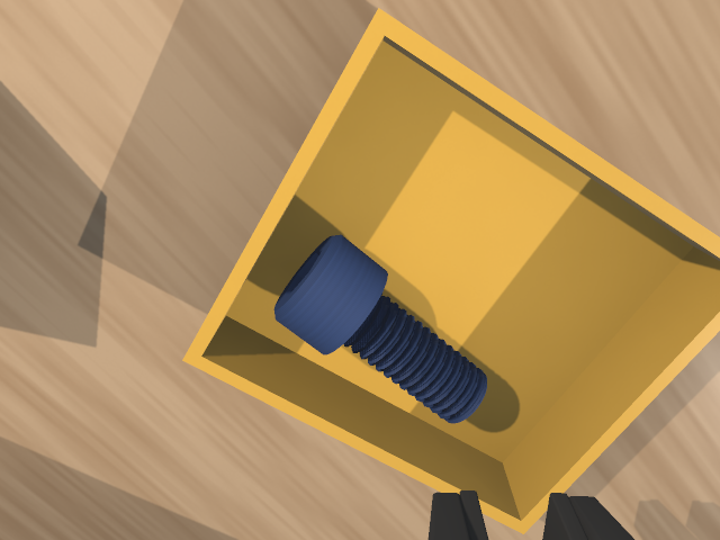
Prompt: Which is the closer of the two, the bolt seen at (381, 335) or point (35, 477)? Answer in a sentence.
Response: The bolt seen at (381, 335) is the nearer one.

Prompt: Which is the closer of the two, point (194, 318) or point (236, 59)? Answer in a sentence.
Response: Point (236, 59) is the nearer one.

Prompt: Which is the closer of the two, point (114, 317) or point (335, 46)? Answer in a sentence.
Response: Point (335, 46) is the nearer one.

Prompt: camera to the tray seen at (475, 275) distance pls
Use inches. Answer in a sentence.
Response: The camera is 6.7 inches from the tray seen at (475, 275).

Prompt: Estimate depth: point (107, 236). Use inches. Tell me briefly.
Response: Depth: 6.8 inches.

